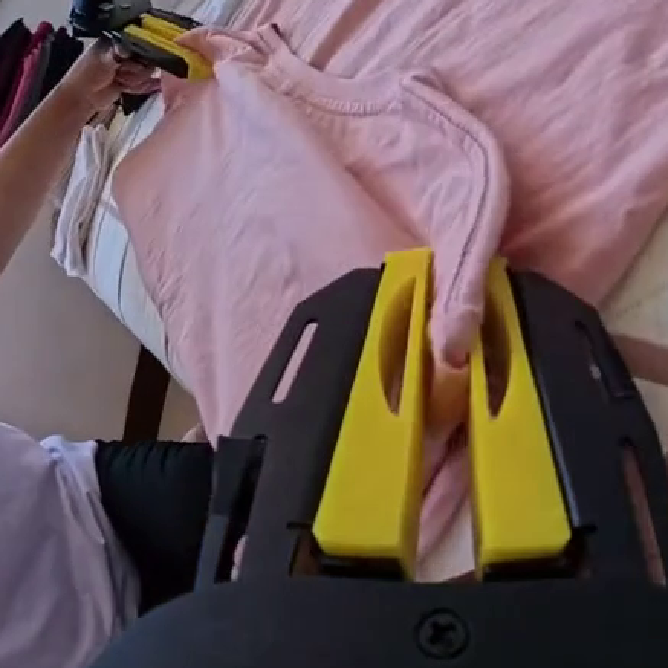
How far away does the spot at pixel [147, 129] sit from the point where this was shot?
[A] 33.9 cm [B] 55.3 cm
[B]

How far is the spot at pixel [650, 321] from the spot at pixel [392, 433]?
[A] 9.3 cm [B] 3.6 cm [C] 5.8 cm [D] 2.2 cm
[A]

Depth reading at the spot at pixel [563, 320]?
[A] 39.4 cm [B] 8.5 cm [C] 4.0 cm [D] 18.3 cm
[B]

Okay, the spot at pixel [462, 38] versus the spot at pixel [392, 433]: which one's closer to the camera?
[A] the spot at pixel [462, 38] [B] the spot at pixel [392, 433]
[B]

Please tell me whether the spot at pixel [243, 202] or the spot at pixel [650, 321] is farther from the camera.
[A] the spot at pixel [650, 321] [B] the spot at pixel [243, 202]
[B]

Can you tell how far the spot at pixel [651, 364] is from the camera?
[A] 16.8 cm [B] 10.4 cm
[B]

